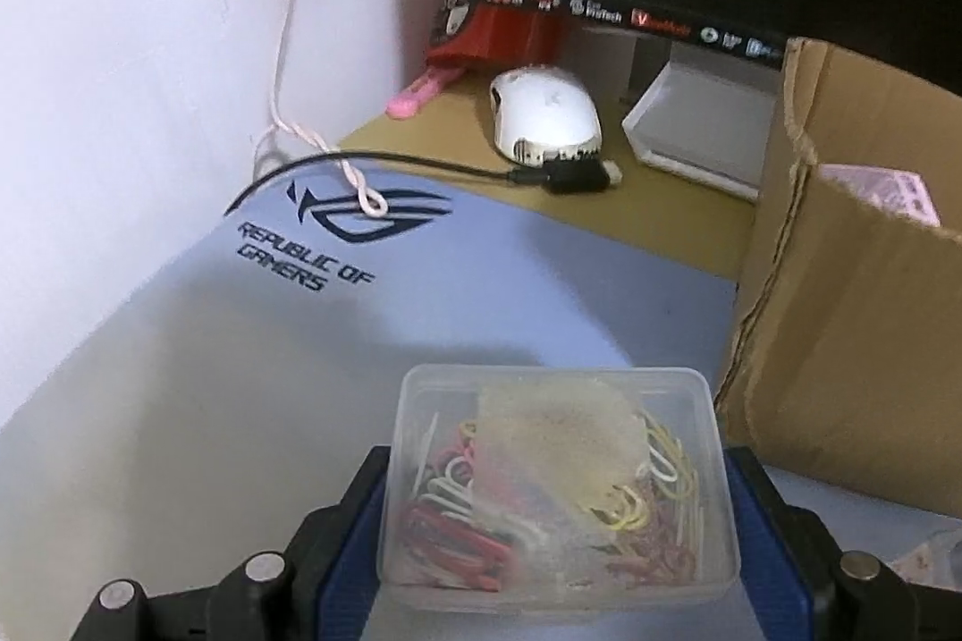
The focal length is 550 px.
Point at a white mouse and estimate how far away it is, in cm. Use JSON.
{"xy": [547, 115], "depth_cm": 30.4}
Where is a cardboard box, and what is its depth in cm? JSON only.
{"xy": [949, 374], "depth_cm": 12.1}
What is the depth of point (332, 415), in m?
0.178
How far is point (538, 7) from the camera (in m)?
0.253
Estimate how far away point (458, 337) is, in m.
0.210
